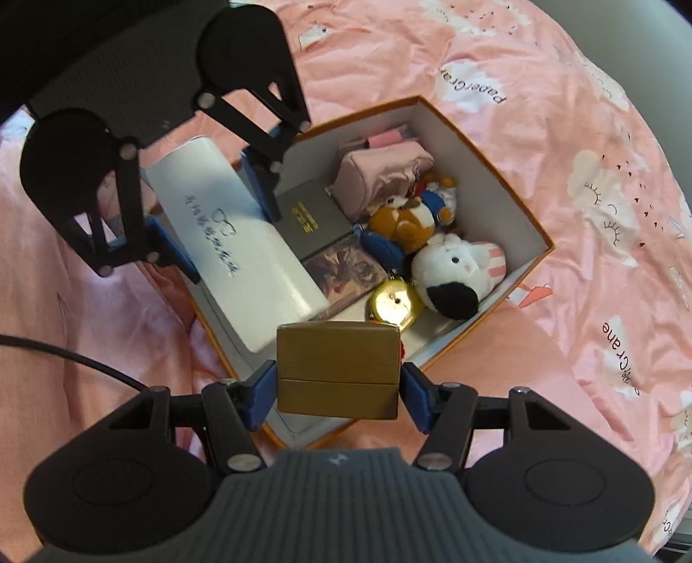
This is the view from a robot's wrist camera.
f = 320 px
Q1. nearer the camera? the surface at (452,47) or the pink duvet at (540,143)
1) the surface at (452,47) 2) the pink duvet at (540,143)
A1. 2

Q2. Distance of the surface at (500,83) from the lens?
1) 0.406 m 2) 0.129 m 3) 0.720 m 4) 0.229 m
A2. 1

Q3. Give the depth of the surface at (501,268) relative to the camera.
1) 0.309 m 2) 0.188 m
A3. 1

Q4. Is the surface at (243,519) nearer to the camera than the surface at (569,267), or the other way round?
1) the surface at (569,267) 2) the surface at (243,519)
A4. 2

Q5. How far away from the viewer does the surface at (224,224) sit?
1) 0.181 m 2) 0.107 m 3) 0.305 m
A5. 1

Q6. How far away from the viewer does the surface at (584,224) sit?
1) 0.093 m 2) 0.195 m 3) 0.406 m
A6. 3

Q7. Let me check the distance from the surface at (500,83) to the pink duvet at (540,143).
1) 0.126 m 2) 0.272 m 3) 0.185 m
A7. 1

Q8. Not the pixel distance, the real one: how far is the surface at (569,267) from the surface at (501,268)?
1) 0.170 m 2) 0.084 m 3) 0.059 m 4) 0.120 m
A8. 1

